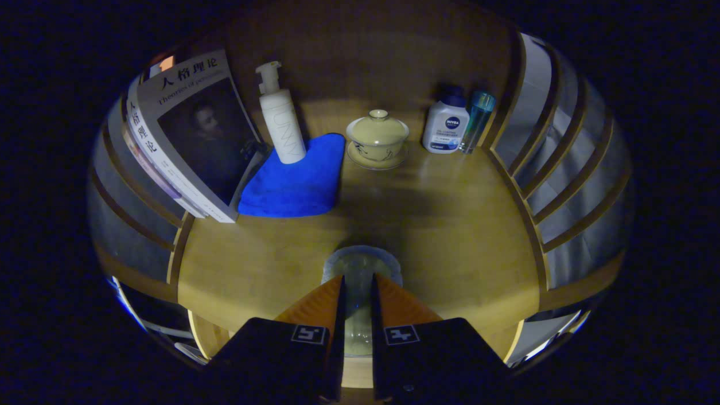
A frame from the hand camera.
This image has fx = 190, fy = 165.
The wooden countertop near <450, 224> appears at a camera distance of 217 mm.
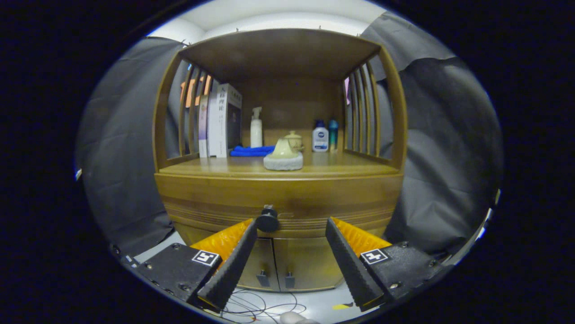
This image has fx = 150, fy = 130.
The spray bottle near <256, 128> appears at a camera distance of 524 mm.
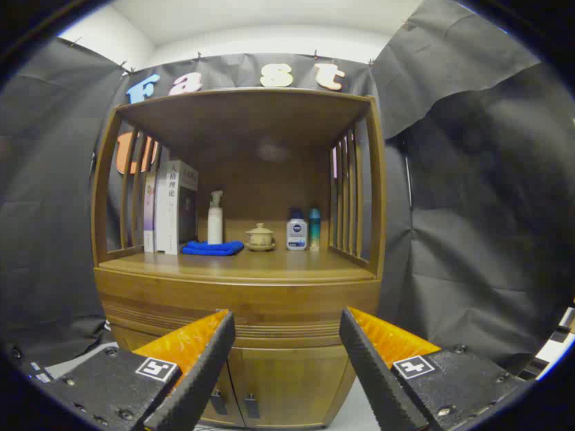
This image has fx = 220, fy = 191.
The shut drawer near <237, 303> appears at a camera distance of 328 mm.
